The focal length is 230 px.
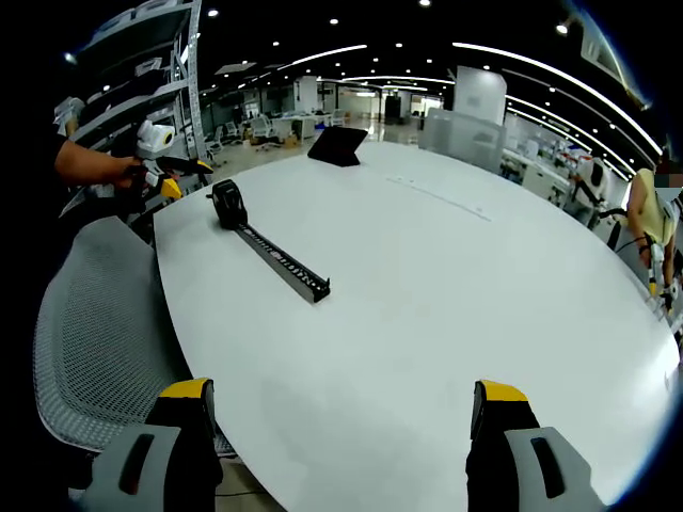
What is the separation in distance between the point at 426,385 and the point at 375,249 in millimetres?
207

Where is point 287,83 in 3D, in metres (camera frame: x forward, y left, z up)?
(4.348, 1.520, 5.050)

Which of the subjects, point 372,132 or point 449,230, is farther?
point 372,132

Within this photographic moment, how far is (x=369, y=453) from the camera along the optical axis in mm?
137

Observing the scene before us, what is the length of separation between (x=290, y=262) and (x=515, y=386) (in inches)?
12.45

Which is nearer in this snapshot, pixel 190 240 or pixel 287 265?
pixel 287 265

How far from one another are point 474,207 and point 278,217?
43.3 centimetres

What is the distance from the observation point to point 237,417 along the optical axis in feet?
0.503

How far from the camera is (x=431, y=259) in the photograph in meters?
0.313

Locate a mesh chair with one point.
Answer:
(91, 331)

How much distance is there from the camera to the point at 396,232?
36.4cm

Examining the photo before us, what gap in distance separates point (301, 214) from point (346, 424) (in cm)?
35.6

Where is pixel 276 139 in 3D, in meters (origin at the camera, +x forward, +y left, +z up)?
(3.925, 1.386, 2.735)

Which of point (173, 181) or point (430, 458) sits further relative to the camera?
point (173, 181)

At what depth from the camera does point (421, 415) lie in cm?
16.1

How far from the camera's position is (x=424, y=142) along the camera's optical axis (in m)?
1.081

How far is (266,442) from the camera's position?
14.0 cm

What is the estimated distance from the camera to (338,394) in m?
0.179
